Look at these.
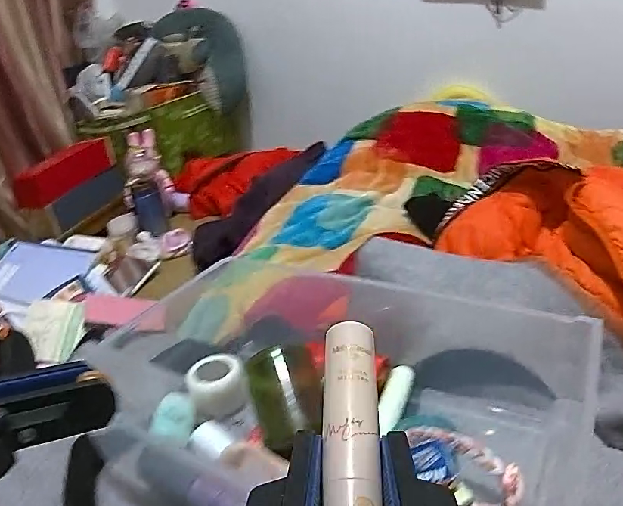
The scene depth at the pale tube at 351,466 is 0.1 m.
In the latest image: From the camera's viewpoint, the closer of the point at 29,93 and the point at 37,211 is the point at 37,211.
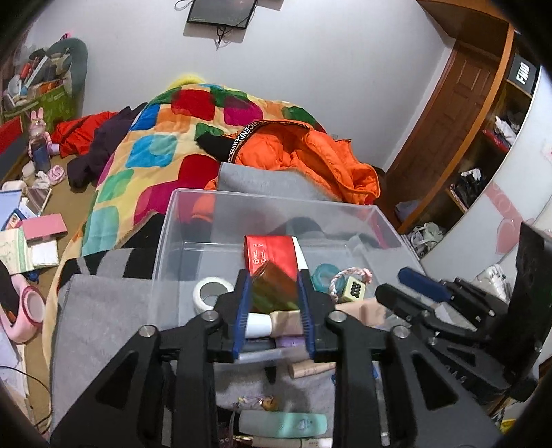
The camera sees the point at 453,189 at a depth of 1.1 m.
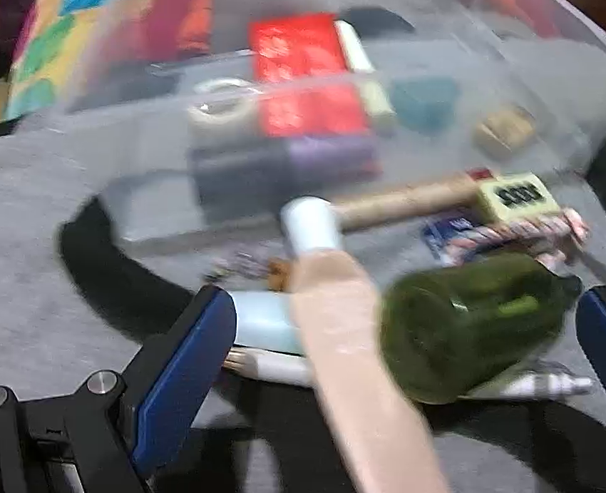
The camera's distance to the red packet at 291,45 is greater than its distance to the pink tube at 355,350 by 0.1 m.
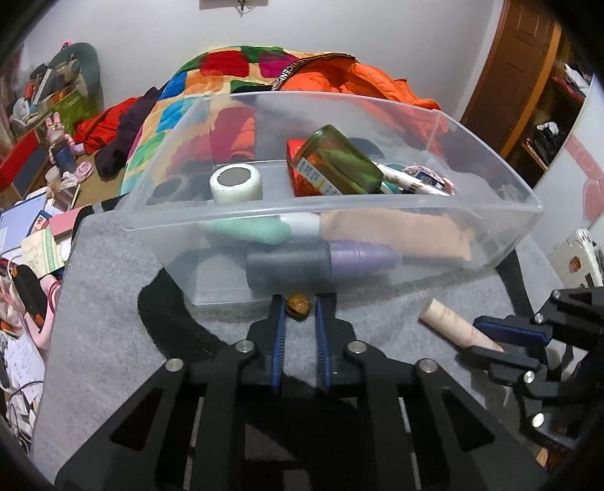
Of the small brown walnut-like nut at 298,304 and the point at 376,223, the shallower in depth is the point at 376,223.
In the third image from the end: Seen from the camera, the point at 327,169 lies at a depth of 0.4 m.
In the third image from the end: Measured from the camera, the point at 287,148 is 0.5 m away.
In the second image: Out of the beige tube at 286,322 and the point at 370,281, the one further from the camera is the point at 370,281.
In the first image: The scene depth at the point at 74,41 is 1.8 m.
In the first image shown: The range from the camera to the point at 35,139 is 1.7 m.
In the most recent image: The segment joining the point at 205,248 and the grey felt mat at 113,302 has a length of 0.1 m.
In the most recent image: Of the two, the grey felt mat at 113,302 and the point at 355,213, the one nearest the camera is the point at 355,213.
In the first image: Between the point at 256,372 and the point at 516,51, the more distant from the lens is the point at 516,51.
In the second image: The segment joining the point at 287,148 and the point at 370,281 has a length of 0.4 m.
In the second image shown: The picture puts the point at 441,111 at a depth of 1.4 m.
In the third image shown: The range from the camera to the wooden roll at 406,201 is 0.2 m.
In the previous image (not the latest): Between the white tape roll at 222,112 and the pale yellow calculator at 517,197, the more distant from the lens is the pale yellow calculator.
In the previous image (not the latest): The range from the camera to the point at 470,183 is 0.2 m.
